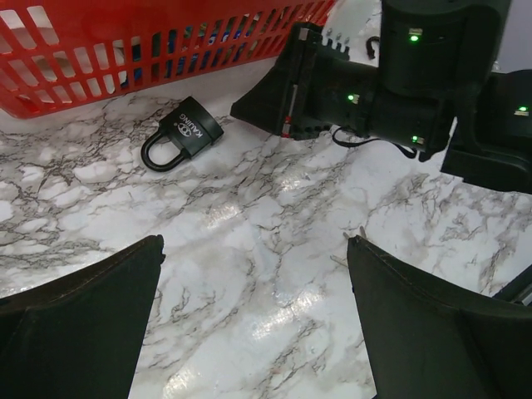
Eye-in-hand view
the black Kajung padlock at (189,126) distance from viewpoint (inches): 13.9
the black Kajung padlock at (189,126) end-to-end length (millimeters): 88
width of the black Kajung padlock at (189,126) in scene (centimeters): 5.0
